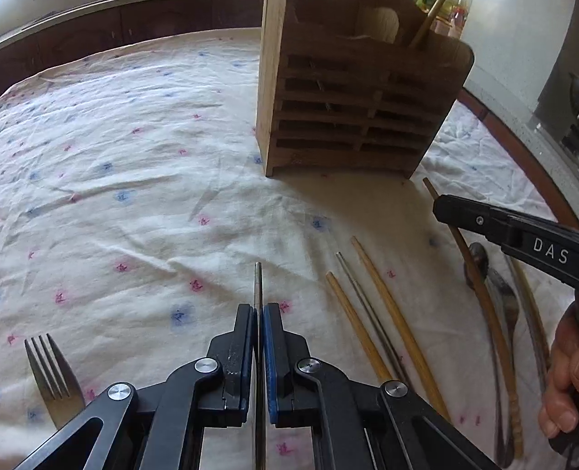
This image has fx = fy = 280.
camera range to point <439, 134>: 31.9 cm
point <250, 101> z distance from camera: 27.0 cm
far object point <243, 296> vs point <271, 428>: point <243, 296>
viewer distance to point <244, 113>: 25.5 cm
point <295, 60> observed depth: 13.9 cm
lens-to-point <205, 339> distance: 13.3 cm
